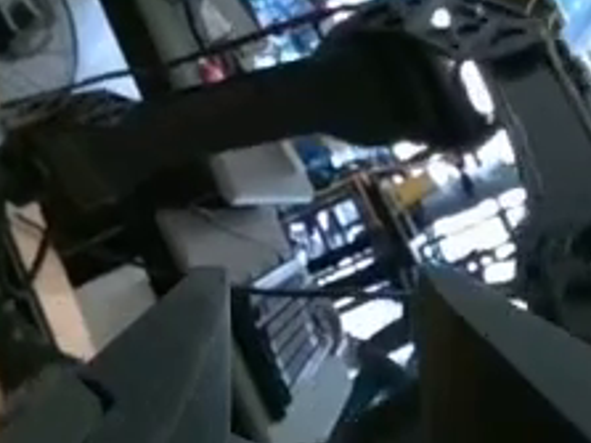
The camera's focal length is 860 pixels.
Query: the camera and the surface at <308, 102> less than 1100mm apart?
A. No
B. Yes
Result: B. Yes
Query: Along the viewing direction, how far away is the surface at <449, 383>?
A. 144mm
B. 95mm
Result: B. 95mm
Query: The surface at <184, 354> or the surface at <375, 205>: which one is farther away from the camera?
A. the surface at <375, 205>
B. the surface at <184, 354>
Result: A. the surface at <375, 205>
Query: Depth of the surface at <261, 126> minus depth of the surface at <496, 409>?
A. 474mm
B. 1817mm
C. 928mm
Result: A. 474mm
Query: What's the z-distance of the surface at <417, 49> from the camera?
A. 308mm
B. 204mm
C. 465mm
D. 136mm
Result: C. 465mm
